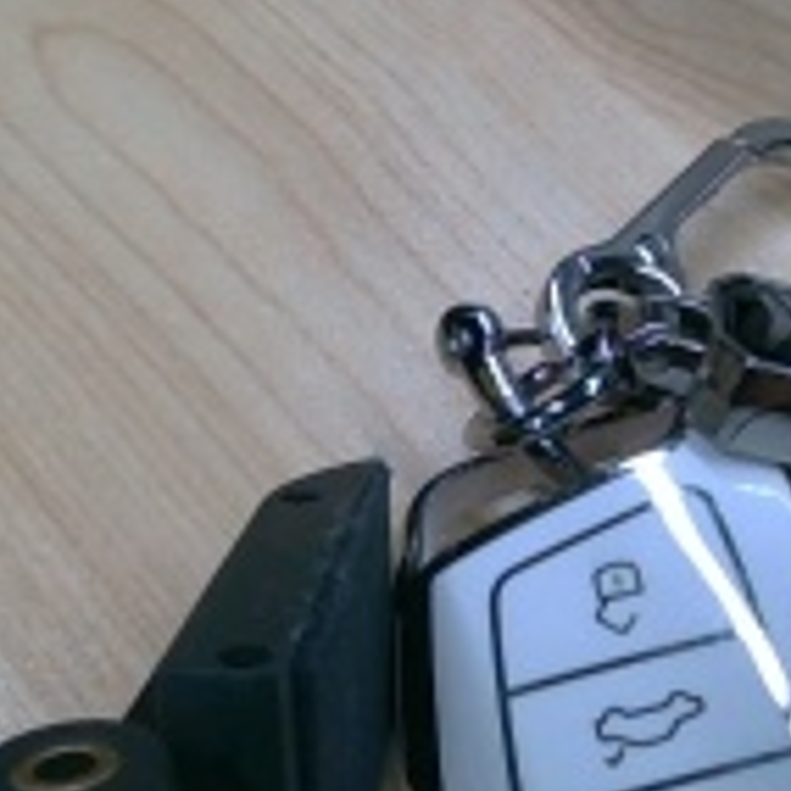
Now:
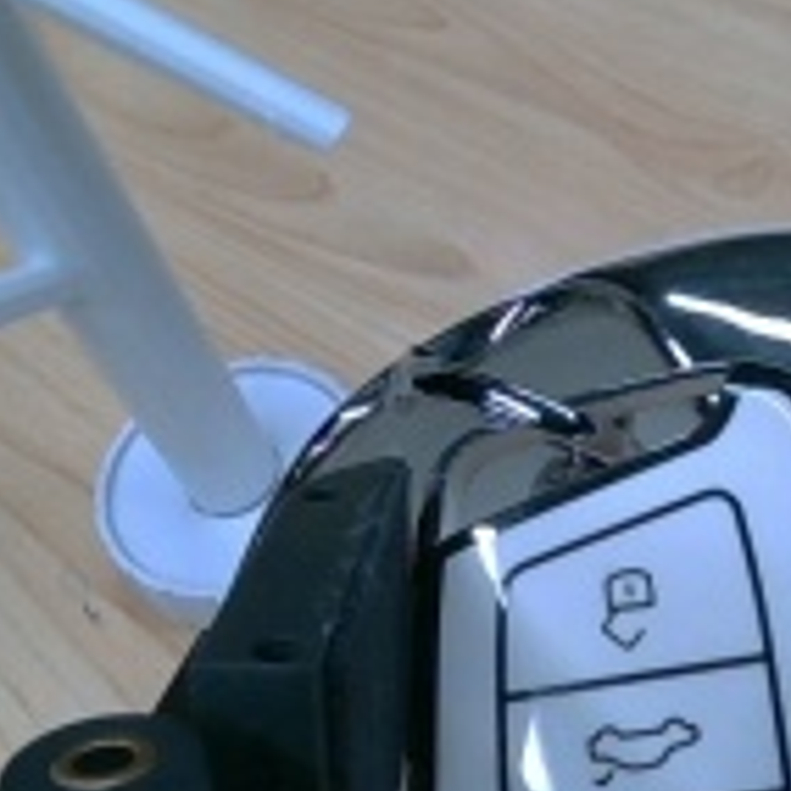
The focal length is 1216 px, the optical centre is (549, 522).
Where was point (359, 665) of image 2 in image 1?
on the gripper
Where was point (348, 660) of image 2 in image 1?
on the gripper
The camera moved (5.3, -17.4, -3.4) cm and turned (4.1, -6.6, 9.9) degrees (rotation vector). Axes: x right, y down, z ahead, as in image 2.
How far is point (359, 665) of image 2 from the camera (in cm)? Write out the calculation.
Same point in image 1: it moves with the camera, so can't triangulate
Estimated depth ≈ 8.1 cm
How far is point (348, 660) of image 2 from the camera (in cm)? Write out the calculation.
Same point in image 1: it moves with the camera, so can't triangulate
Estimated depth ≈ 7.8 cm
